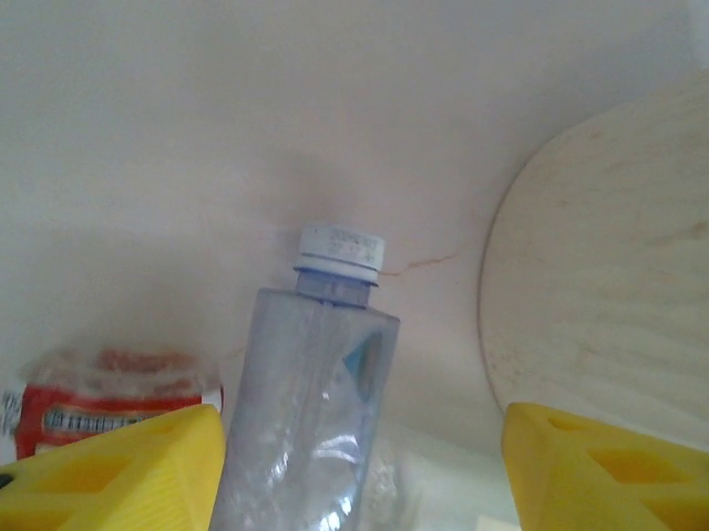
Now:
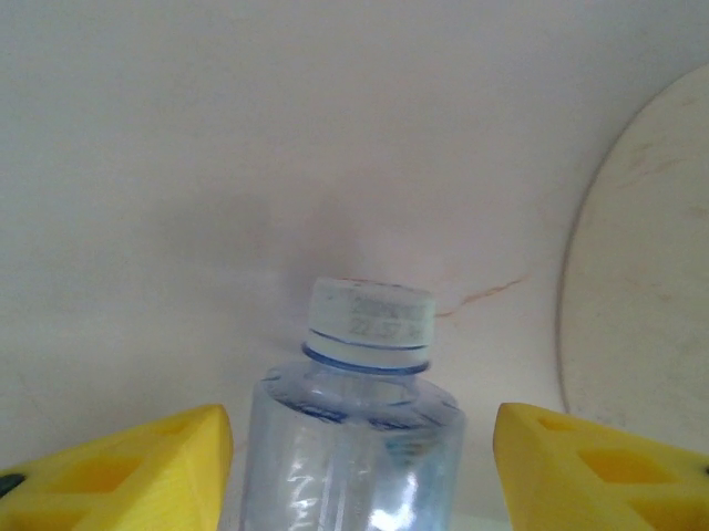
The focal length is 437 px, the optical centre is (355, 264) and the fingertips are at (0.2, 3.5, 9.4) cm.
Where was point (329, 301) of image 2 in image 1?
[315, 232]
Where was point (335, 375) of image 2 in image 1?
[315, 281]
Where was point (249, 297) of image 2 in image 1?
[256, 240]
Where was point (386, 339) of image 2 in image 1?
[350, 257]
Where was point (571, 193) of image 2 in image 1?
[492, 196]
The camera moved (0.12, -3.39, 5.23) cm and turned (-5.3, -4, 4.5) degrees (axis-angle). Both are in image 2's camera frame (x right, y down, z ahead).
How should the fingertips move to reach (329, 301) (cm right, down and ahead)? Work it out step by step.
Same point in image 1: (315, 232)
Lens distortion: small
Without the rotation = (315, 232) rotated by (5.3, 4, -4.5) degrees = (341, 193)
Shift in y = 193 - 301 = -108 px
Pixels from centre = 193 - 264 = -71 px
Depth = (focal length × move down - pixels from centre × move ahead) / shift = (437 × (-3.39) - (-71) × 5.23) / (-108) = (-1481.43 - (-371.33)) / (-108) = -1110.1 / (-108) = 10.3 cm
Right of the camera = (x - centre x) × depth / focal length = (329 - 355) × 10.3 / 437 = -0.6 cm
Down from the camera = (y - centre y) × depth / focal length = (301 - 264) × 10.3 / 437 = 0.9 cm
Offset = (right, down, depth) - fingertips = (-0.6, 0.9, 10.3) - (0.2, 3.5, 9.4) = (-0.8, -2.6, 0.9) cm
Between the fingers? no
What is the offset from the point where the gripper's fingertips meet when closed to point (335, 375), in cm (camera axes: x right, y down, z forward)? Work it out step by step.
Same point in image 1: (315, 281)
Lens distortion: small
Without the rotation = (315, 281) rotated by (5.3, 4, -4.5) degrees = (345, 242)
Shift in y = 242 - 375 = -133 px
Pixels from centre = 242 - 264 = -22 px
Depth = (focal length × move down - pixels from centre × move ahead) / shift = (437 × (-3.39) - (-22) × 5.23) / (-133) = (-1481.43 - (-115.06)) / (-133) = -1366.37 / (-133) = 10.3 cm
Right of the camera = (x - centre x) × depth / focal length = (335 - 355) × 10.3 / 437 = -0.5 cm
Down from the camera = (y - centre y) × depth / focal length = (375 - 264) × 10.3 / 437 = 2.6 cm
Offset = (right, down, depth) - fingertips = (-0.5, 2.6, 10.3) - (0.2, 3.5, 9.4) = (-0.7, -0.9, 0.9) cm
Between the fingers? maybe
